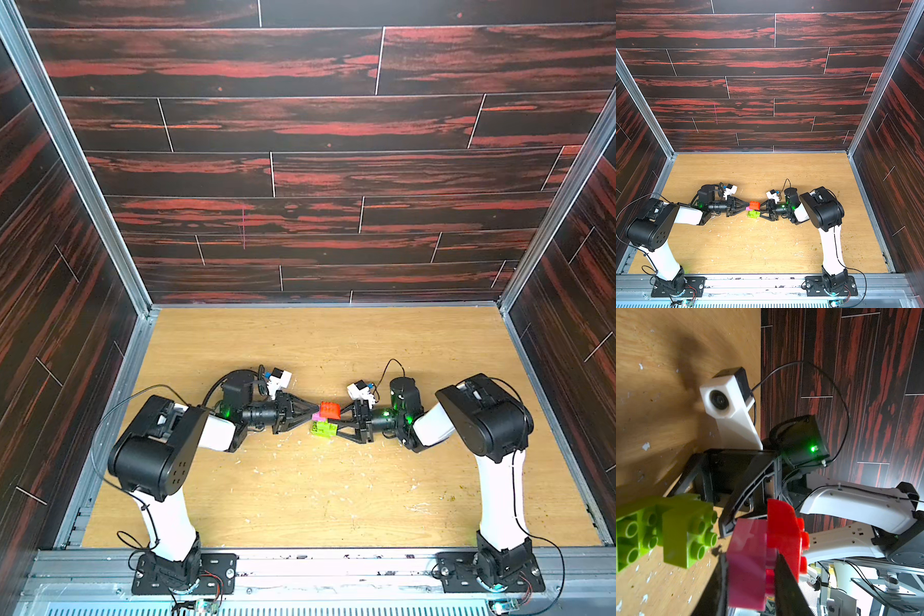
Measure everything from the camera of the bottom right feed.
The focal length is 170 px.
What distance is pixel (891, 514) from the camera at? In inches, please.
I'd say 12.8 in.

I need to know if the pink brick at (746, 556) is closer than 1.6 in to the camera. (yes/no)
no

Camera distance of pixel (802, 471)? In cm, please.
25.9 cm.

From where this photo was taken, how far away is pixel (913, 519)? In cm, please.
That's 33.2 cm.

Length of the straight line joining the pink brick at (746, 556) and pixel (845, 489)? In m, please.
Best guess: 0.277 m.

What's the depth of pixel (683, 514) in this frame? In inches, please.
It's roughly 4.2 in from the lens.

